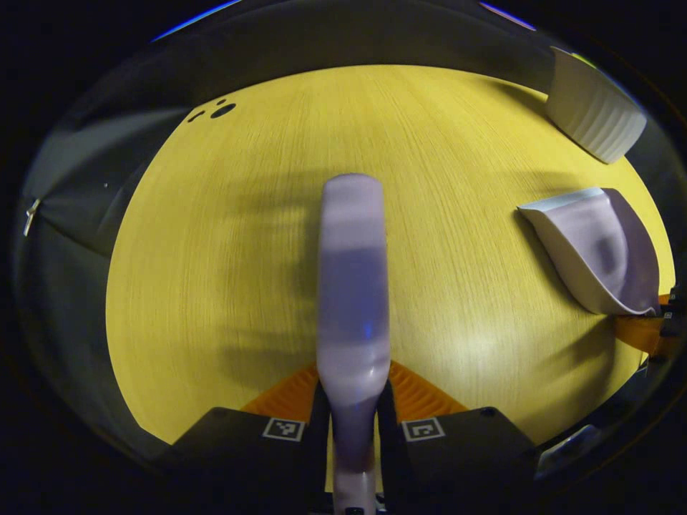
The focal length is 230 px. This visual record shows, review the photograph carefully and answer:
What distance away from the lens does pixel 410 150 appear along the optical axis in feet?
0.652

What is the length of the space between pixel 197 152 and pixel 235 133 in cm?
7.0

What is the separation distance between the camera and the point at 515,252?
0.506 ft

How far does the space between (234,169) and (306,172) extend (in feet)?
0.320

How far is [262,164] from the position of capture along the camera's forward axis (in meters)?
0.223

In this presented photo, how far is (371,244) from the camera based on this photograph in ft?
0.402

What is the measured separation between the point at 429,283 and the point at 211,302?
0.188 metres

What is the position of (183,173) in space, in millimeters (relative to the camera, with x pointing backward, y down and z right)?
(-255, -141, -236)

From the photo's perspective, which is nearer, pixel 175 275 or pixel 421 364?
pixel 421 364

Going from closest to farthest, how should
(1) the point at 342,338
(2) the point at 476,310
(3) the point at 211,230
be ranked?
(1) the point at 342,338, (2) the point at 476,310, (3) the point at 211,230

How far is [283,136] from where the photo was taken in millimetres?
233

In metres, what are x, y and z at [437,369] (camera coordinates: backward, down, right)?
(-0.138, 0.092, 0.068)

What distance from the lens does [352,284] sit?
0.115 metres

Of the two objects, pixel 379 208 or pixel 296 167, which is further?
pixel 296 167

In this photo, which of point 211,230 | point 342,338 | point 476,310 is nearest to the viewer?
point 342,338

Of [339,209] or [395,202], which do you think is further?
[395,202]

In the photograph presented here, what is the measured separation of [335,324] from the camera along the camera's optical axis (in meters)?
0.110

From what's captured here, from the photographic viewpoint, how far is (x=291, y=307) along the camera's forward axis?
16.9cm

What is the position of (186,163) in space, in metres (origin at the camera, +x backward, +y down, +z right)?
(-0.262, -0.165, -0.242)

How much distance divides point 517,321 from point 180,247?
336 mm

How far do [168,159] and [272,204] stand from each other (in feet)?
0.990

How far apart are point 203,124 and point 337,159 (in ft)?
1.094

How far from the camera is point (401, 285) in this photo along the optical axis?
6.42 inches
